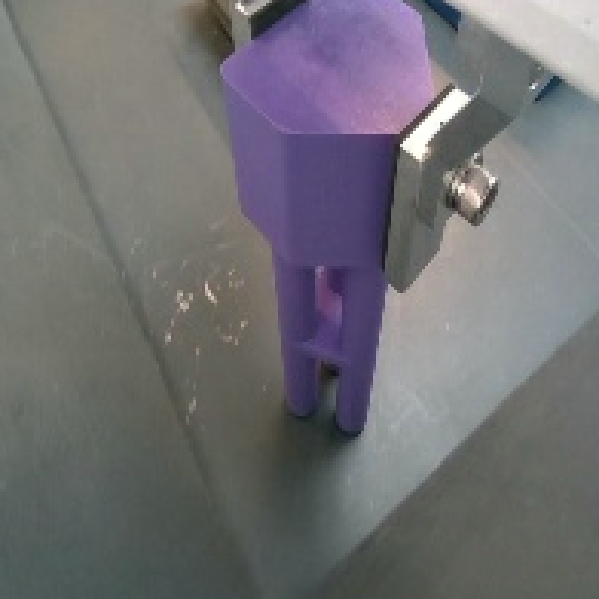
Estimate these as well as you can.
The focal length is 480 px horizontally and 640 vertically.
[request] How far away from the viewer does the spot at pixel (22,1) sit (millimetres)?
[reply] 384 mm
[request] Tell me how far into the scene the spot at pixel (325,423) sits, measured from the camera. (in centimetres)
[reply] 24 cm
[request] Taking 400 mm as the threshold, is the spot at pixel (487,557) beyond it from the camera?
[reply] no
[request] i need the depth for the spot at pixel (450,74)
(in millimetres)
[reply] 348 mm
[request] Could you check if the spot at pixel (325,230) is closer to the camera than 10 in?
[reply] yes
